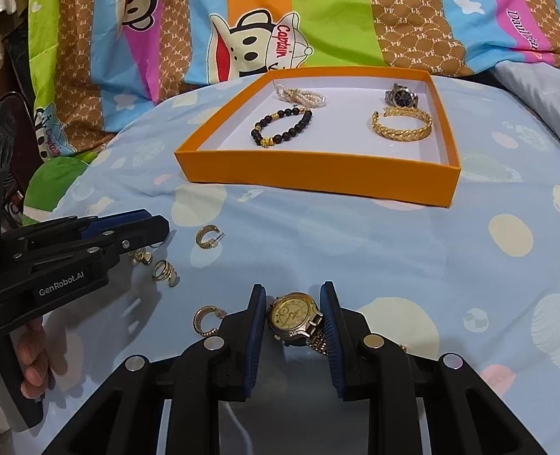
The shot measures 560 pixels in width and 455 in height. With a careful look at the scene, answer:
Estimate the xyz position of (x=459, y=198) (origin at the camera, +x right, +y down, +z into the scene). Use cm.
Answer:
(11.9, -2.0, 14.6)

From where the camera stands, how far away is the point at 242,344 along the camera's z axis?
0.259ft

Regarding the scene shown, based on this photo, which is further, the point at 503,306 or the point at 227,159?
the point at 227,159

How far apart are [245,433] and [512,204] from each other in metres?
0.211

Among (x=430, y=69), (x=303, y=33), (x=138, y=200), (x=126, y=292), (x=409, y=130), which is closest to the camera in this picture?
(x=126, y=292)

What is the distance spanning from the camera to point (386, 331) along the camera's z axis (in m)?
0.108

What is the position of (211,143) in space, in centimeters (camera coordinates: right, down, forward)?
(-6.6, -8.0, 23.8)

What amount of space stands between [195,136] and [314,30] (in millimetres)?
346

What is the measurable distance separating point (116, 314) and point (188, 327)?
0.209 ft

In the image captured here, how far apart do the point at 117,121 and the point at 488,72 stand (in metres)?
0.797

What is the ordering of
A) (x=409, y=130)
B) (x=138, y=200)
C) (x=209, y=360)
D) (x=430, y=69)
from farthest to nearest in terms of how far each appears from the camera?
1. (x=430, y=69)
2. (x=138, y=200)
3. (x=409, y=130)
4. (x=209, y=360)

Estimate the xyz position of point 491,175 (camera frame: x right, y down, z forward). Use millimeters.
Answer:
(161, -41, 152)

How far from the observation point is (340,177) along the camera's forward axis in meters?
0.160

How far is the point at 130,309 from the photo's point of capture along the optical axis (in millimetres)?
150

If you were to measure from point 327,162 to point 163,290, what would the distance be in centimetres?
13.0

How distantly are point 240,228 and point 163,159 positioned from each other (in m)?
0.163

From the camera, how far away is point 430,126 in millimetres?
194

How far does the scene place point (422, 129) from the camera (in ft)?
0.625

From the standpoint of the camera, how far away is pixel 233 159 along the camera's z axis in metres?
0.181

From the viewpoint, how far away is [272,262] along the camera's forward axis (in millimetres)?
149

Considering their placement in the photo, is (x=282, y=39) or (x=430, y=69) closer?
(x=430, y=69)

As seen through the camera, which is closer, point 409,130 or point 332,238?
point 332,238

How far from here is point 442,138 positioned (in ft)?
0.559
